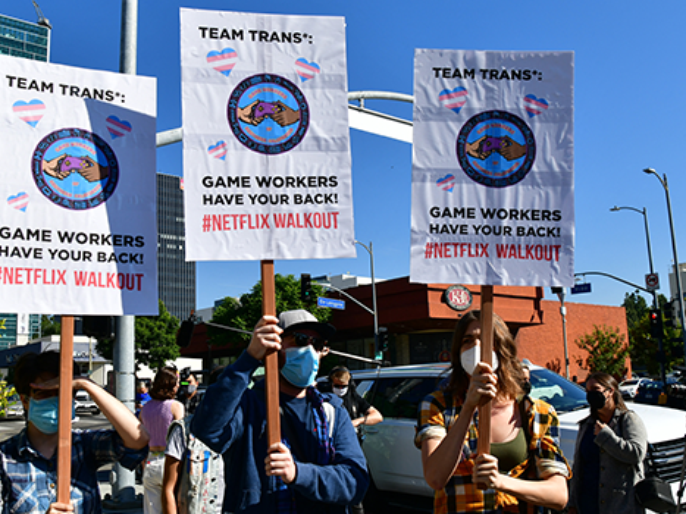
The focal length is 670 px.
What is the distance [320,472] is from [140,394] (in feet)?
35.2

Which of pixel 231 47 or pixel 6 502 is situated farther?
pixel 231 47

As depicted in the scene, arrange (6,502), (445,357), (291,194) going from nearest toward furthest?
(6,502) → (291,194) → (445,357)

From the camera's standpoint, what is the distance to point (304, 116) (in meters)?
3.53

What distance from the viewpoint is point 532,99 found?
377 centimetres

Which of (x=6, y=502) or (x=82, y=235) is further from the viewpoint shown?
(x=82, y=235)

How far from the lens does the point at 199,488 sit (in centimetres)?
494

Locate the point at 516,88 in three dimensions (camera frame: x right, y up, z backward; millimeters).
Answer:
(972, 943, -3764)

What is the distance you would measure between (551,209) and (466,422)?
1.38 m

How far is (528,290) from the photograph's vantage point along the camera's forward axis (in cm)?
4355

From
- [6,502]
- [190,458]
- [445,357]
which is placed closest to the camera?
[6,502]

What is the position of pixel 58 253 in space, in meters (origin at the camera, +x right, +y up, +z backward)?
(-1.49, 0.02, -3.47)

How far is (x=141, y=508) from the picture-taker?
8.93m

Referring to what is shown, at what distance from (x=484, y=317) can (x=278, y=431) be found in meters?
1.11

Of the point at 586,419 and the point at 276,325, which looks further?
the point at 586,419

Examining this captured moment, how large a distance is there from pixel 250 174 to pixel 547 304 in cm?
4679

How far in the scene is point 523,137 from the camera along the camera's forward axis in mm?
3766

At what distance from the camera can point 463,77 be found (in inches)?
147

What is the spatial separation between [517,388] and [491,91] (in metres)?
1.63

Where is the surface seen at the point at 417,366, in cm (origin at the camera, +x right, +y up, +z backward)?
(98, -143, -879)

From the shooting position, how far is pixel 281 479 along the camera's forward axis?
118 inches

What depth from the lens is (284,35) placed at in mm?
3578

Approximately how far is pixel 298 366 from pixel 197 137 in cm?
127
